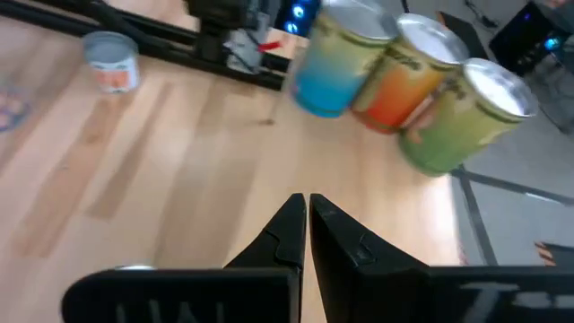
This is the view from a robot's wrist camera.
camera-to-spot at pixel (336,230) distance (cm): 8
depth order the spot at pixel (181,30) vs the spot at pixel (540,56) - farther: spot at pixel (540,56)
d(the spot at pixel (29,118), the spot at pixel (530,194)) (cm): 250
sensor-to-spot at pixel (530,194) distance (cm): 191
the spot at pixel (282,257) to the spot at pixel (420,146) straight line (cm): 28
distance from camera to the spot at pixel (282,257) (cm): 6
